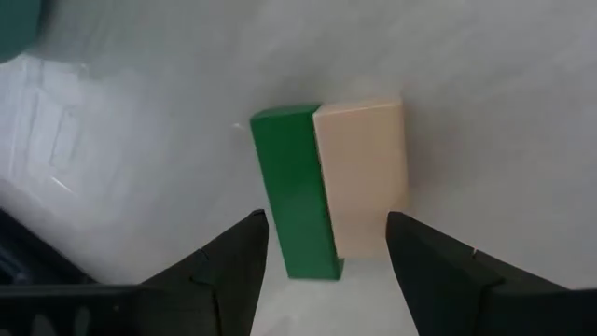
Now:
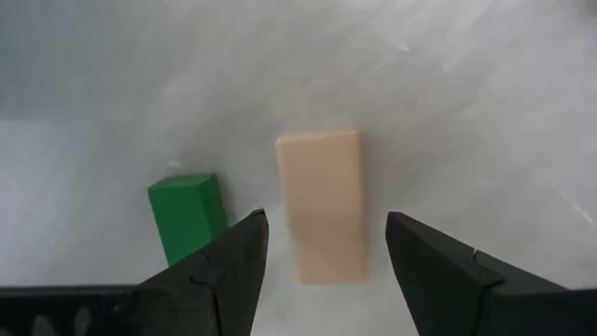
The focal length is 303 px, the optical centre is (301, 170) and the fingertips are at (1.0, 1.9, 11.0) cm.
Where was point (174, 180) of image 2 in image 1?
[277, 110]
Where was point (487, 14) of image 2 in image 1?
out of view
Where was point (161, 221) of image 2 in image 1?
[263, 155]
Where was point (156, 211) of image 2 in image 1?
[257, 144]
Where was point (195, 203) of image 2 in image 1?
[300, 134]
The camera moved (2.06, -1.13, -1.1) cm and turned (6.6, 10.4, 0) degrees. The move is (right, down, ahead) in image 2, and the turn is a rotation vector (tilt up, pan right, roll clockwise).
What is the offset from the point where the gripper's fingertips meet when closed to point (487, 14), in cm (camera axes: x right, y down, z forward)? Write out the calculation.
In image 1: out of view, so can't triangulate
Depth ≈ 10.5 cm
Right of the camera = (x - centre x) * depth / focal length = (487 - 301) * 10.5 / 303 = 6.4 cm
Down from the camera = (y - centre y) * depth / focal length = (14 - 170) * 10.5 / 303 = -5.4 cm
Offset = (right, down, depth) - fingertips = (6.4, -5.4, 10.5) - (1.0, 1.9, 11.0) = (5.4, -7.3, -0.5) cm
Between the fingers? no
